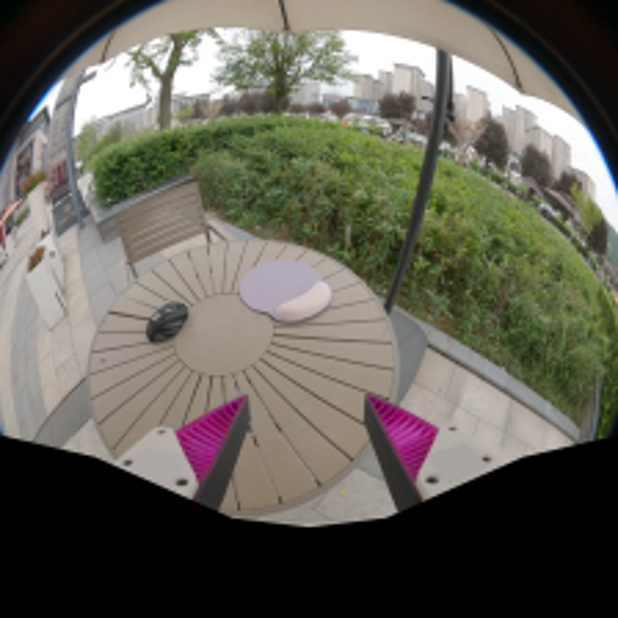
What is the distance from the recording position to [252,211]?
7.834 feet

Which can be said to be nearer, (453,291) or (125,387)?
(125,387)

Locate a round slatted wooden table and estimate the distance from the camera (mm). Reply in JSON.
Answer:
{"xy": [277, 373], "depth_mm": 475}

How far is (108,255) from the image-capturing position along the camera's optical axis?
2022 millimetres

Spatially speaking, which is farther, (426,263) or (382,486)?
(426,263)

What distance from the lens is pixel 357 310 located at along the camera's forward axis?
61.7 cm

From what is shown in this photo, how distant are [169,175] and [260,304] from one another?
11.332ft

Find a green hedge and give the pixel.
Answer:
(415,194)

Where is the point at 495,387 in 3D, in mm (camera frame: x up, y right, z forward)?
(-585, 1368, 1297)

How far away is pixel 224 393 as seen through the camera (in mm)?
433

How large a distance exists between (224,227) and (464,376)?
2603 millimetres

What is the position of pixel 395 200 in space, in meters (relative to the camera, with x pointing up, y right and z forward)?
(0.774, 0.619, 1.529)

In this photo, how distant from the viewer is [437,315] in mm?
1589

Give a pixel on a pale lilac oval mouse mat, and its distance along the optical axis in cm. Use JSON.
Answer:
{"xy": [282, 291], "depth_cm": 64.3}

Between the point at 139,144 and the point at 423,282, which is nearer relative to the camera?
the point at 423,282

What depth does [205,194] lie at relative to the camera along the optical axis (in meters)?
2.611

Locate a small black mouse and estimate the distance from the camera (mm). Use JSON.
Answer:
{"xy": [169, 324], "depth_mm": 499}

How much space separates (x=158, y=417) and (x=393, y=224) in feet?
5.503

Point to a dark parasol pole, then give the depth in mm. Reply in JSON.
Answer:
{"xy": [426, 175], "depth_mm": 703}

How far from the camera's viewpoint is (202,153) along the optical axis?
8.054 ft

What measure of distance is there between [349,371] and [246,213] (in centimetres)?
233.1

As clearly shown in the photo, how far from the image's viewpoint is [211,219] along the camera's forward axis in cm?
252.6

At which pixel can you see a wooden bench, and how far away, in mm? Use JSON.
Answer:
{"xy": [161, 222], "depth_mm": 1012}
